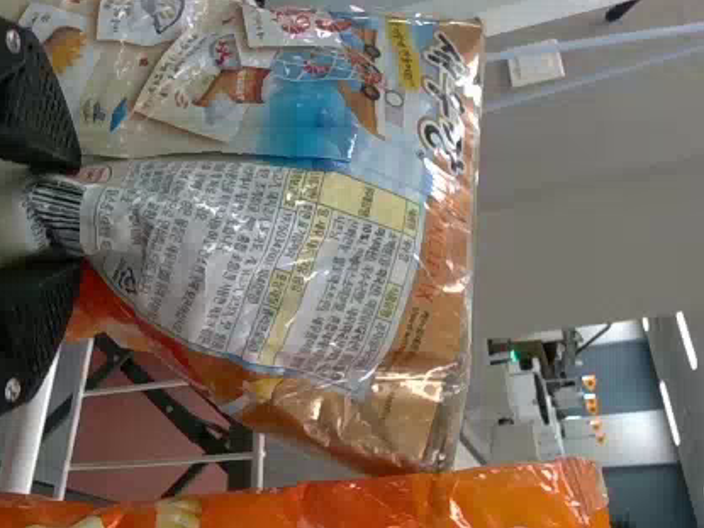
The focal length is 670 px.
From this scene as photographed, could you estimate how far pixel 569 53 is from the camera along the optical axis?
1.474 metres

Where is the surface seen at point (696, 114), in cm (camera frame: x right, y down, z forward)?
(67.7, -29.7, 134.2)

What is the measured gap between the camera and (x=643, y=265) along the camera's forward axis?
1.590m

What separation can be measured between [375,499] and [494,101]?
1.472 meters

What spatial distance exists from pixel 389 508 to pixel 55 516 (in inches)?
2.90

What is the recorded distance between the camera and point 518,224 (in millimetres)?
1552

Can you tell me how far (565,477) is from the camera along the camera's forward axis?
0.577 feet

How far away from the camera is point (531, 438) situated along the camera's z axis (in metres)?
6.799

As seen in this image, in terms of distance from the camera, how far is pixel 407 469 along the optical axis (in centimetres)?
15.8

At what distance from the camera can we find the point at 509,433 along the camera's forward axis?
6871 mm

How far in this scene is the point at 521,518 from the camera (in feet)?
0.529

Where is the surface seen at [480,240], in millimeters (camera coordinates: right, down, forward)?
(301, -58, 1602)

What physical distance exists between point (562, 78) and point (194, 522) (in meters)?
1.484

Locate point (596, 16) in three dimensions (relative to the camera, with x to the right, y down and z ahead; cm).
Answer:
(56.2, -57.3, 153.8)

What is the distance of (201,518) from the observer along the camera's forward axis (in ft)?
0.489
